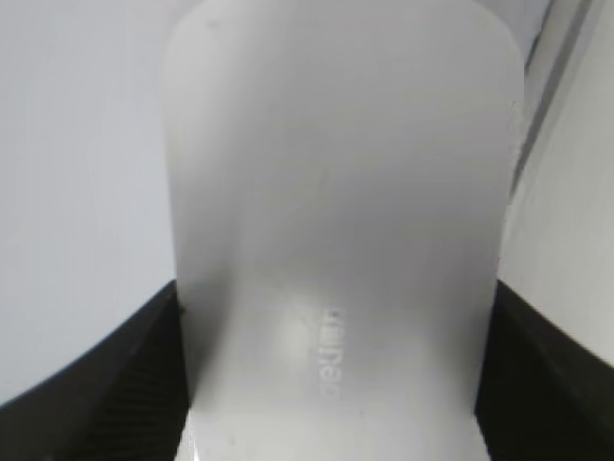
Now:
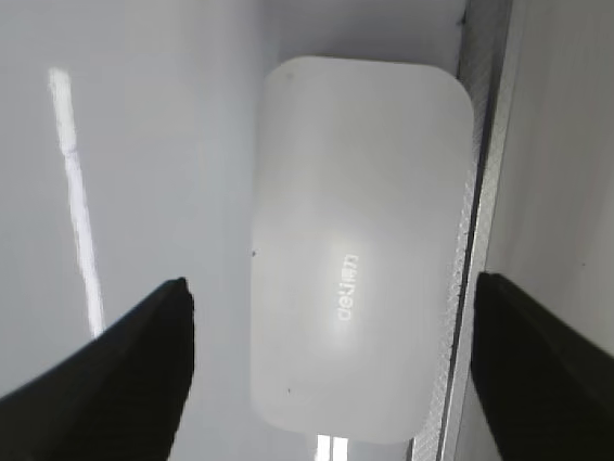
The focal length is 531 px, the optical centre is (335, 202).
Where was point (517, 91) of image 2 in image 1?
[590, 31]
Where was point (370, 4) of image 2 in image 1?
out of view
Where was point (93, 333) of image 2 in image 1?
[130, 211]
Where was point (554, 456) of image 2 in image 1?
on the gripper
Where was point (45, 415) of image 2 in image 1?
on the gripper
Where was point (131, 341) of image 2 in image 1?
on the gripper
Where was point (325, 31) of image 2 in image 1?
out of view
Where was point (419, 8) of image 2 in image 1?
out of view
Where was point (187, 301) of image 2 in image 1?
on the gripper
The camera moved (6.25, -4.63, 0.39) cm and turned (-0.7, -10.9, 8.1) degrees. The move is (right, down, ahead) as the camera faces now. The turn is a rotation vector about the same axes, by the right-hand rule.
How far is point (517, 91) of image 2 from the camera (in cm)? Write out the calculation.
Same point in image 1: (590, 31)
Lens distortion: small
With the camera's turn undone = (590, 31) rotated by (0.7, 10.9, -8.1) degrees = (698, -43)
Parallax in x = 698 - 517 = 181 px
Pixels from centre = 698 - 335 = 363 px
Depth = (focal length * move right - pixels from centre * move ahead) / parallax = (531 * 6.25 - 363 * 0.39) / 181 = (3318.75 - 141.57) / 181 = 3177.18 / 181 = 17.6 cm
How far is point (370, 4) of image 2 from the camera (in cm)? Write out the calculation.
Same point in image 1: out of view, so can't triangulate
Estimated depth ≈ 17.0 cm
